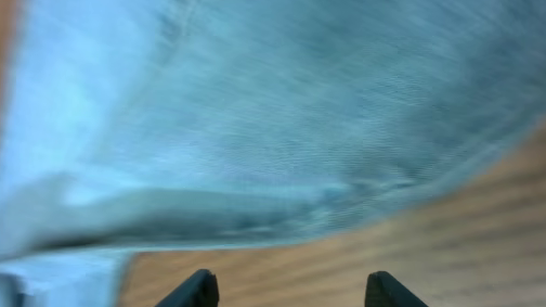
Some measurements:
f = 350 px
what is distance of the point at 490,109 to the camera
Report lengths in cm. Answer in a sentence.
The distance between the lens and the point at 490,109 is 11.9 cm.
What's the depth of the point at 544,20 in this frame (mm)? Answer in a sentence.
The point at 544,20 has a depth from the camera of 106 mm.
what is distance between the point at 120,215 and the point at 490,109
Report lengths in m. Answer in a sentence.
Measured in 3D, the distance from the point at 120,215 to the point at 490,109 is 0.243 m.
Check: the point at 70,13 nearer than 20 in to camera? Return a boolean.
true
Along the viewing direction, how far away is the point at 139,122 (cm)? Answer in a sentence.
From the viewpoint of this photo, the point at 139,122 is 22.5 cm away.
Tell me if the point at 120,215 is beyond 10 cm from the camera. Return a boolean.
true
